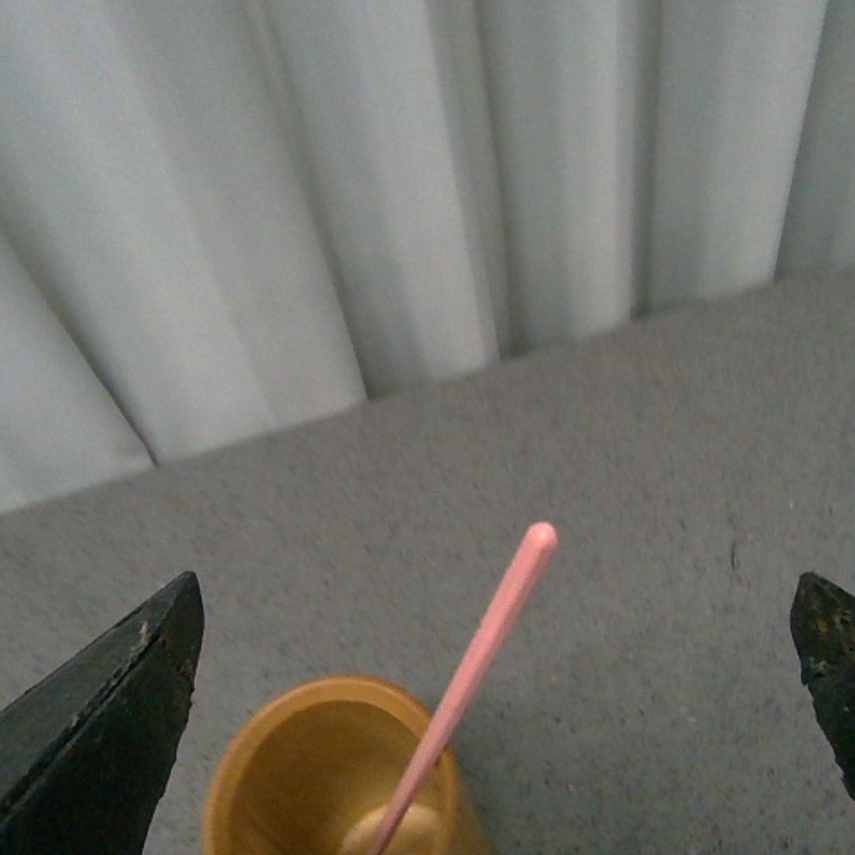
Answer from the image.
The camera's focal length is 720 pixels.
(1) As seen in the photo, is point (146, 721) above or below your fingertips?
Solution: below
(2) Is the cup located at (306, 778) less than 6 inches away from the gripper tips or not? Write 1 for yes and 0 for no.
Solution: 0
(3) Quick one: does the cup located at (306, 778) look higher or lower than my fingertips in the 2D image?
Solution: lower
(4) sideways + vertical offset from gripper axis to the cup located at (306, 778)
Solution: left: 2.1 inches, down: 7.2 inches
